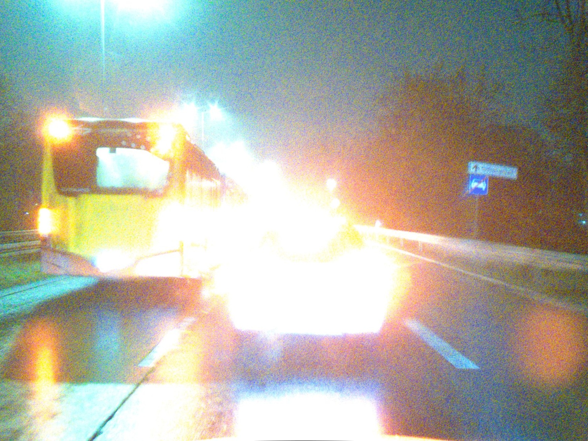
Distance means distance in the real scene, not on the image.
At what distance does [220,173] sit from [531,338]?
1178 centimetres

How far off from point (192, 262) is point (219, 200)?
639 cm

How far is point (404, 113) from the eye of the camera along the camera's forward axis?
111ft

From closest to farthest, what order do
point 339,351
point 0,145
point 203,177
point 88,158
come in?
point 339,351 → point 88,158 → point 203,177 → point 0,145

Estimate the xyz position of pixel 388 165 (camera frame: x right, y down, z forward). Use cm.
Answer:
(701, -387, 4404)

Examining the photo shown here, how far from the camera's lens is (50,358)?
10325mm

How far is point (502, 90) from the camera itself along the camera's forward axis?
31.4 m

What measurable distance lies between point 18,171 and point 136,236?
1401 inches

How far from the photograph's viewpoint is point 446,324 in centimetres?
874

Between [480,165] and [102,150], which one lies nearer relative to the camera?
[102,150]

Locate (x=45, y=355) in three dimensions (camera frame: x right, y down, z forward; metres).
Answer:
(-4.31, 2.24, 10.38)

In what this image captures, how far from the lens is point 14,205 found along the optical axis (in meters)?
45.8

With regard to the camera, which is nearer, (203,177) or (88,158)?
(88,158)

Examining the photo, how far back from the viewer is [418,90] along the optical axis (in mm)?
32131

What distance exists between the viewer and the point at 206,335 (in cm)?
763

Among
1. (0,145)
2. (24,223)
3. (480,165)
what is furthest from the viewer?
(0,145)

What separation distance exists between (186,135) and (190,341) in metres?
4.41

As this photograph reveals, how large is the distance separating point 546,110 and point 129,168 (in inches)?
962

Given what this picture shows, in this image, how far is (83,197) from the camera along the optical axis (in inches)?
410

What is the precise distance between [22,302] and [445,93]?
86.4 feet

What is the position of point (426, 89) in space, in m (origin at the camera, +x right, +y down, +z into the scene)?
(7.12, -6.71, 31.85)

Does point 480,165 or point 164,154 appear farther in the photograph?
point 480,165

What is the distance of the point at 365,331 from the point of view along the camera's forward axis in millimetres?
6198
